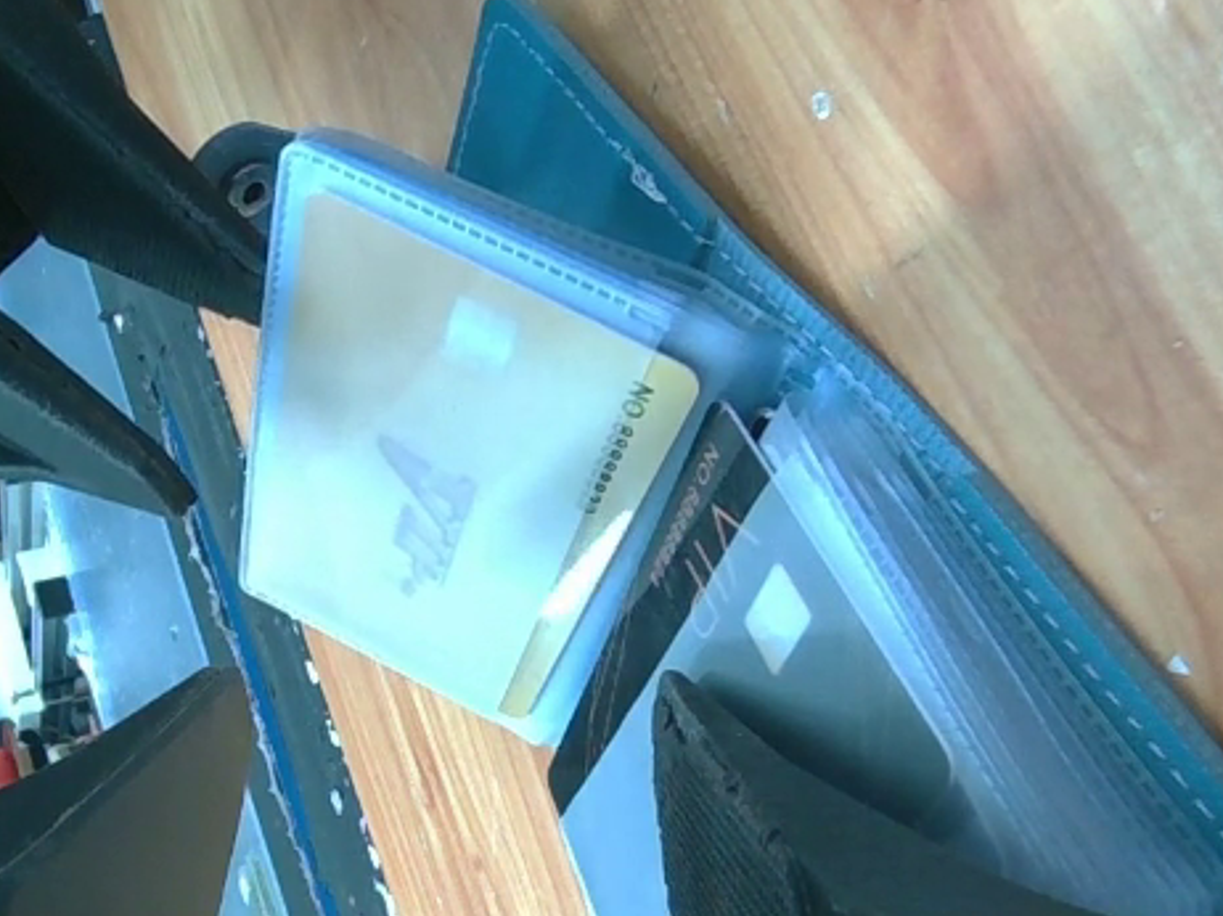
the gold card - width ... 6 cm
